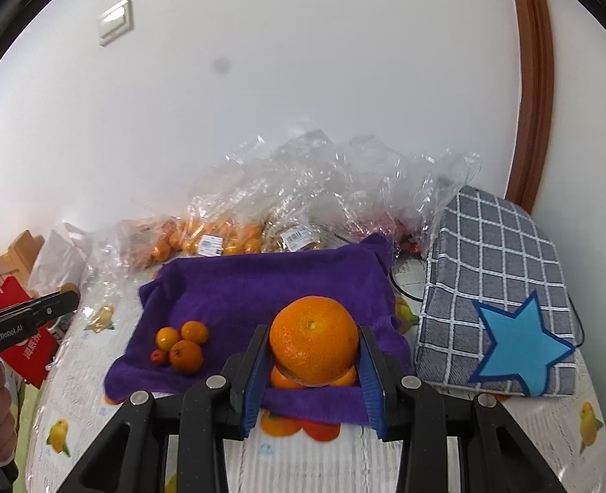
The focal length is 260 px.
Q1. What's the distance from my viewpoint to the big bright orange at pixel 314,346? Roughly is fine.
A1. Approx. 96mm.

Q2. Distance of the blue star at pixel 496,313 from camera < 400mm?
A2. Yes.

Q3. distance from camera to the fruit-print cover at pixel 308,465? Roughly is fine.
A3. Approx. 183mm.

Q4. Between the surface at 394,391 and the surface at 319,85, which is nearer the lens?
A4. The surface at 394,391.

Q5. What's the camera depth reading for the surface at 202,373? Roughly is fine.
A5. Approx. 272mm.

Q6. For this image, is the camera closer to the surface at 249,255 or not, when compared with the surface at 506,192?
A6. Yes.

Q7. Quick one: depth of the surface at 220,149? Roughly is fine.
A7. Approx. 458mm.

